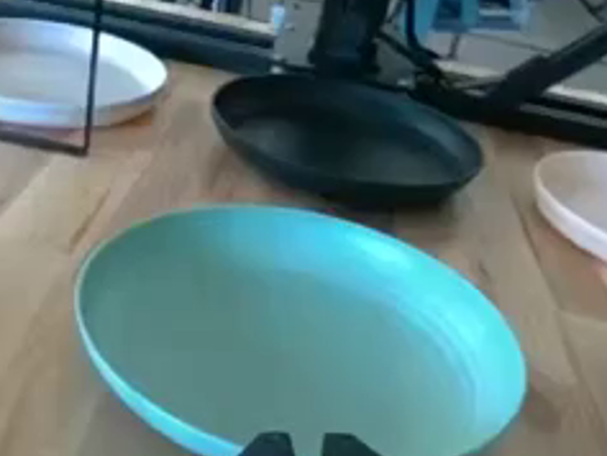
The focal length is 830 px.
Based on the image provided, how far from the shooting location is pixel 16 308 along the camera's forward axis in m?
0.374

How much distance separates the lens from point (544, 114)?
767 millimetres

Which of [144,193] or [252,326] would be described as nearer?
[252,326]

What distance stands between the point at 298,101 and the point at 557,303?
27.6 centimetres

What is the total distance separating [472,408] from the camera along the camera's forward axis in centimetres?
34.9

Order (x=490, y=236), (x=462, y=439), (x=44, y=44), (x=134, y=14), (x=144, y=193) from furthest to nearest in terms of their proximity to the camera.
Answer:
(x=134, y=14) > (x=44, y=44) > (x=490, y=236) > (x=144, y=193) > (x=462, y=439)

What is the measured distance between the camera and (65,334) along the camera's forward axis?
0.364 metres

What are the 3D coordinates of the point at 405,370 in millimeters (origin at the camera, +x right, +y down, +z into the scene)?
(46, 65, 380)

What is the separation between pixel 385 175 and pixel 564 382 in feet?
0.741

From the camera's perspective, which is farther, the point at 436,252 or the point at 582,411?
the point at 436,252

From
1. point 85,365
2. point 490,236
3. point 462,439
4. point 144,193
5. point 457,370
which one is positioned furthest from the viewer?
point 490,236

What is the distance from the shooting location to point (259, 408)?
1.091 ft

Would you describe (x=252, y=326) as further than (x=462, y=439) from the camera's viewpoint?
Yes

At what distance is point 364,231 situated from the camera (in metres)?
0.449

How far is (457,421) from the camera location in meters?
0.342

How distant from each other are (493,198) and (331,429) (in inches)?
12.55

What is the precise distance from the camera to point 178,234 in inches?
16.57

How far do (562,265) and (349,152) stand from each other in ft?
0.573

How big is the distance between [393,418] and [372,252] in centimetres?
12.1

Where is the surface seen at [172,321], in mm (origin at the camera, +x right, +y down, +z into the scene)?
(-60, 43, 373)

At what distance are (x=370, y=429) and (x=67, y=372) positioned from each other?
129 millimetres

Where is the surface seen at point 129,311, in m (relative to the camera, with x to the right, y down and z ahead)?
(-0.078, 0.037, 0.364)

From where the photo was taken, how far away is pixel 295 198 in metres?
0.543
